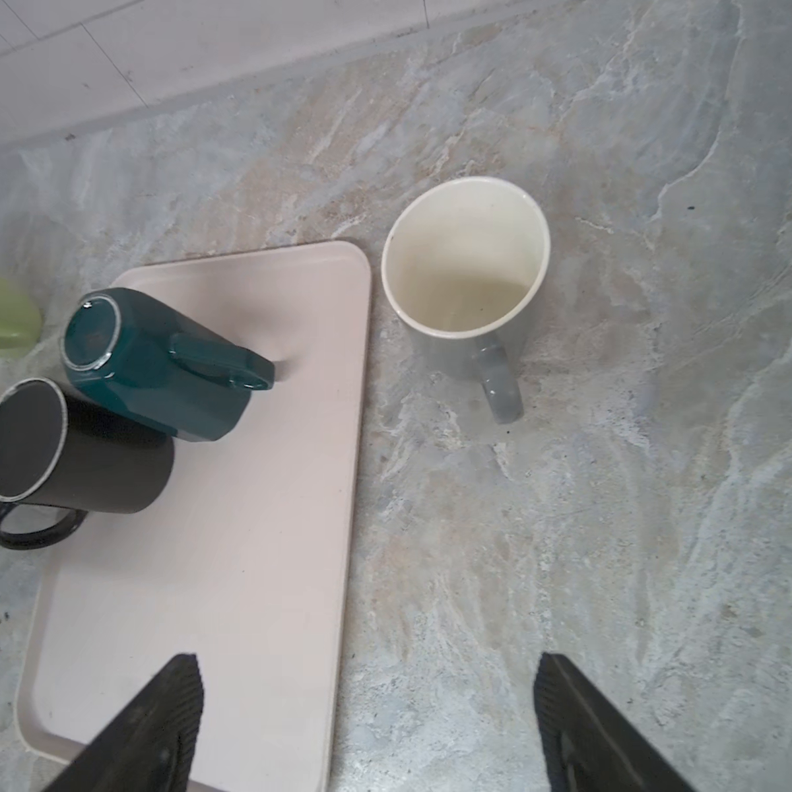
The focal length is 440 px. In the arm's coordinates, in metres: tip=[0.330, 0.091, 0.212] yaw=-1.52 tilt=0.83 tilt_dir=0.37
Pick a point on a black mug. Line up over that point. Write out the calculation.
Black mug: at (76, 456)
Where the gripper would land: (474, 608)
Error right in the image ~ -0.244 m
Error up in the image ~ 0.087 m
Image right, in the arm's axes = (cos(yaw), sin(yaw)) = (cos(-1.52), sin(-1.52)) = (0.051, -0.999)
Image up, in the arm's axes = (-sin(yaw), cos(yaw)) = (0.999, 0.051)
Move = error right * image right + error up * image up = -0.244 * (0.051, -0.999) + 0.087 * (0.999, 0.051) = (0.074, 0.248) m
Target = tip + move = (0.330, 0.091) + (0.074, 0.248) = (0.404, 0.339) m
Distance to move = sqrt(0.074**2 + 0.248**2) = 0.259 m
Lined up already (within 0.02 m)? 0.259 >= 0.02, so no
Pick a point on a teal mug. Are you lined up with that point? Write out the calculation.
Teal mug: at (152, 370)
Where the gripper would land: (474, 608)
Error right in the image ~ -0.180 m
Error up in the image ~ 0.133 m
Image right, in the arm's axes = (cos(yaw), sin(yaw)) = (cos(-1.52), sin(-1.52)) = (0.051, -0.999)
Image up, in the arm's axes = (-sin(yaw), cos(yaw)) = (0.999, 0.051)
Move = error right * image right + error up * image up = -0.180 * (0.051, -0.999) + 0.133 * (0.999, 0.051) = (0.124, 0.187) m
Target = tip + move = (0.330, 0.091) + (0.124, 0.187) = (0.454, 0.278) m
Distance to move = sqrt(0.124**2 + 0.187**2) = 0.224 m
Lined up (within 0.02 m)? 0.224 >= 0.02, so no
